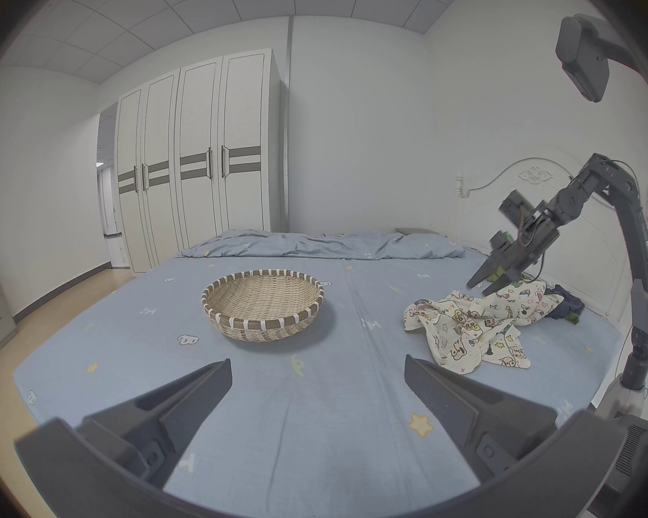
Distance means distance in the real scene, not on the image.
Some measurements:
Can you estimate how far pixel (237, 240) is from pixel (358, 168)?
1.397 m
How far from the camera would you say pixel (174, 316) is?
0.404 m
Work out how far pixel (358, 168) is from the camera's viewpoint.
1.791 m
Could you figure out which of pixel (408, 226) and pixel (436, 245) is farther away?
Pixel (408, 226)
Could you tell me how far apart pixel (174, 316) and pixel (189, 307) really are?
0.054 m
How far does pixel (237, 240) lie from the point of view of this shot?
0.990 m
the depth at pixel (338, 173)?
1.797 m
